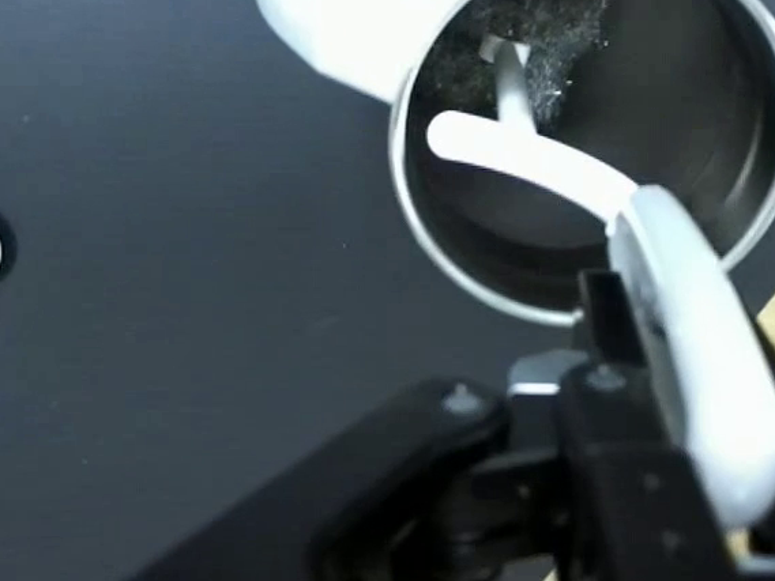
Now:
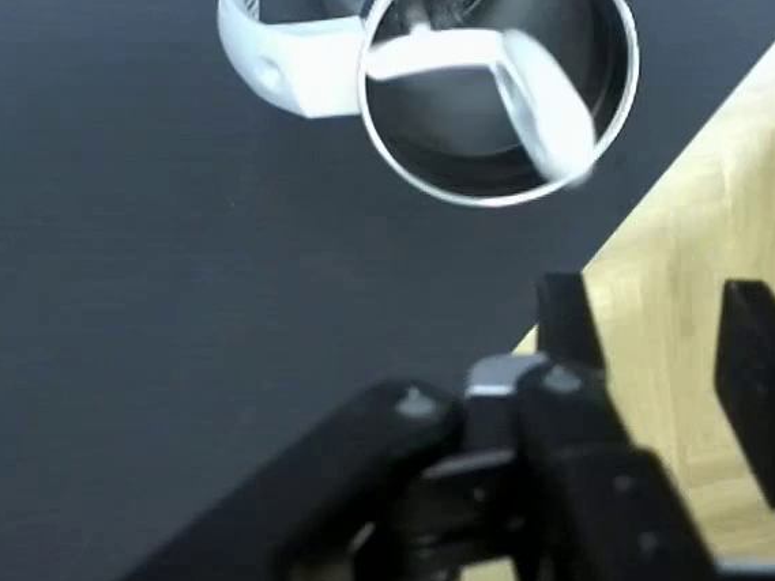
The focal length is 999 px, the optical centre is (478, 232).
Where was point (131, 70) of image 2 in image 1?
[217, 93]
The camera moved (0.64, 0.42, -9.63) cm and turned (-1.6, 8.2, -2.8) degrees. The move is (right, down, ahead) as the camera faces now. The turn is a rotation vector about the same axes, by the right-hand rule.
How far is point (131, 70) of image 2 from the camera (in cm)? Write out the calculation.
In image 1: (217, 93)
Lens distortion: small
Corrected for the turn = (217, 93) rotated by (1.6, -8.2, 2.8) degrees = (64, 40)
Disparity in x = 64 − 131 = -67 px
Pixels from centre = 64 − 478 = -414 px
Depth = (focal length × move right − pixels from centre × move ahead) / disparity = (999 × 0.64 − (-414) × (-9.63)) / (-67) = (639.36 − 3986.82) / (-67) = -3347.46 / (-67) = 50.0 cm
